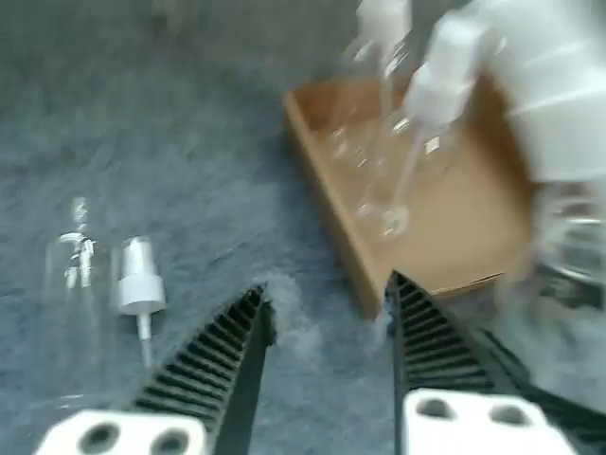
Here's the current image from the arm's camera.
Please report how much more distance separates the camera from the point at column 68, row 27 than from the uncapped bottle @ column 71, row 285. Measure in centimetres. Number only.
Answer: 9.6
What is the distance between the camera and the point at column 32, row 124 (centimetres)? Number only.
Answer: 30.4
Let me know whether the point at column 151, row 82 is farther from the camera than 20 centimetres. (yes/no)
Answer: yes
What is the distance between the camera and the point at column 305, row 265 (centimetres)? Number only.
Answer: 26.8
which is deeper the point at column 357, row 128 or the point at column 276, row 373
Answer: point at column 357, row 128
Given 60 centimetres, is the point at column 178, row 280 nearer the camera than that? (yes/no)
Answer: yes
